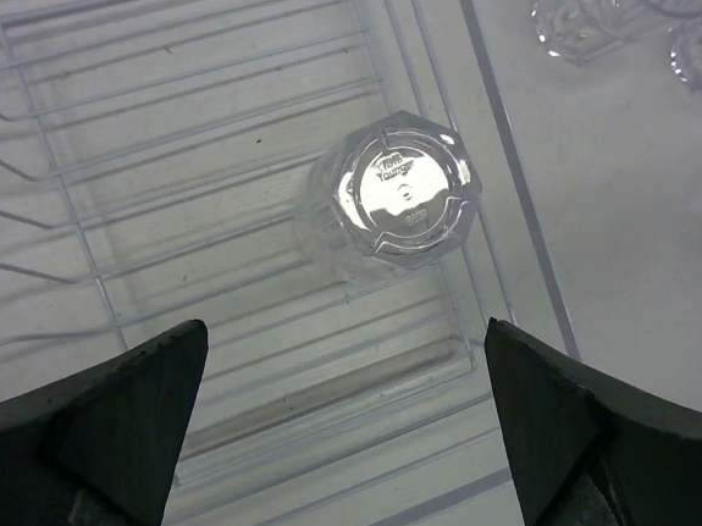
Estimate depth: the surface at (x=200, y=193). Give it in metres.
0.294 m
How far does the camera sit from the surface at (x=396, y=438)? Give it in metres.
0.315 m
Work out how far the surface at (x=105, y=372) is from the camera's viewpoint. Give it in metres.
0.108 m
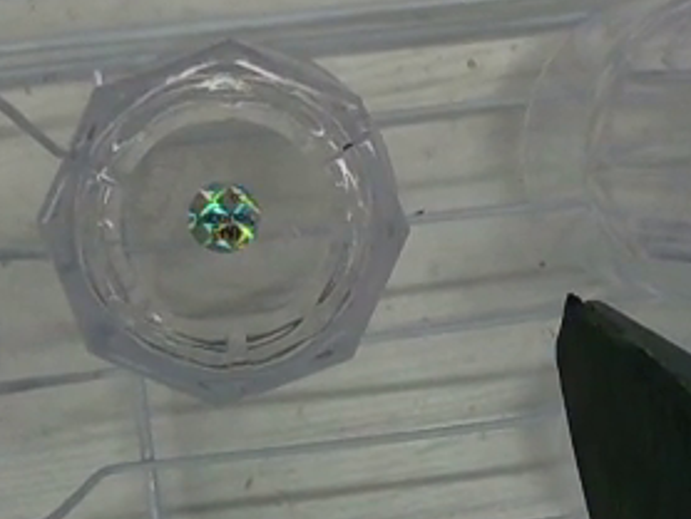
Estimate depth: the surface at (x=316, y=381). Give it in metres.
0.293 m
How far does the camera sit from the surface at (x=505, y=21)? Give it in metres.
0.285 m
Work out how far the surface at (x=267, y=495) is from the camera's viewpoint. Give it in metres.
0.295 m
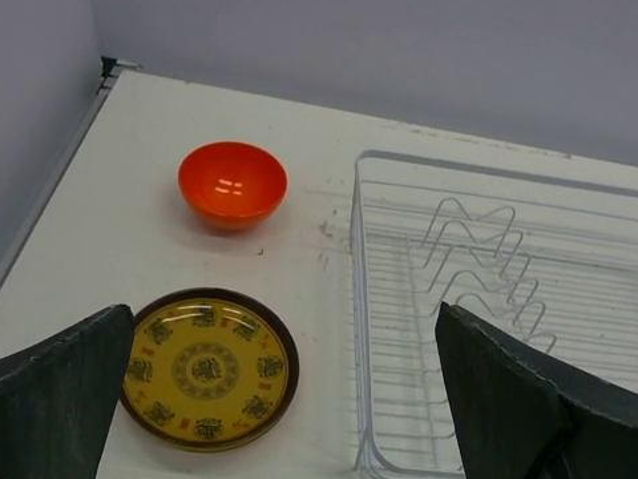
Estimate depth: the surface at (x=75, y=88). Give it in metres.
0.673 m
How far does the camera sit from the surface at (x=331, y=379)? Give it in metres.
0.471 m
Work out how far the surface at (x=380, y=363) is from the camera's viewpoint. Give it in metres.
0.491 m
